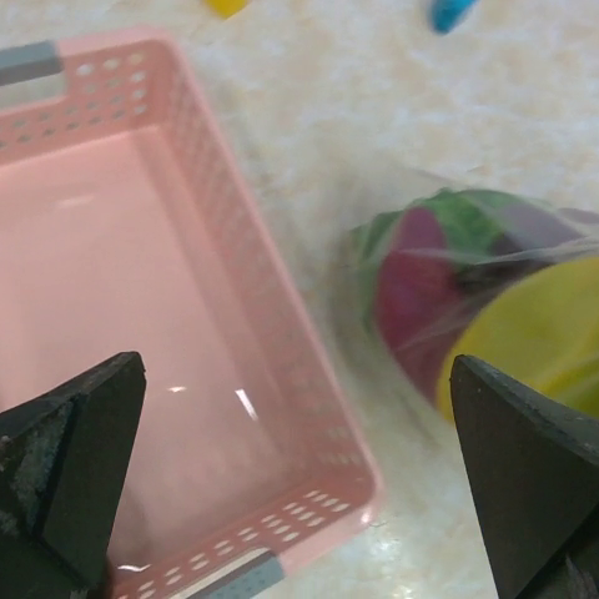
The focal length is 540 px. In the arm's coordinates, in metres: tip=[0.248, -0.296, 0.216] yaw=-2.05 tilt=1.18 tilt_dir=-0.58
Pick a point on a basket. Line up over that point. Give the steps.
Basket: at (29, 237)
Spot straight below the gripper: (213, 422)
Gap right in the picture ~ -0.122 m
Gap up in the picture ~ 0.110 m
Picture right, in the arm's axes = (cos(yaw), sin(yaw)) = (cos(-2.05), sin(-2.05)) = (-0.461, -0.887)
Picture up, in the arm's axes = (-sin(yaw), cos(yaw)) = (0.887, -0.461)
Move = gap right * picture right + gap up * picture up = -0.122 * (-0.461, -0.887) + 0.110 * (0.887, -0.461) = (0.154, 0.058) m
Target = tip + move = (0.248, -0.296) + (0.154, 0.058) = (0.402, -0.238) m
Length of the move = sqrt(0.154**2 + 0.058**2) = 0.165 m
Lined up before the move (within 0.02 m)? 0.165 >= 0.02, so no
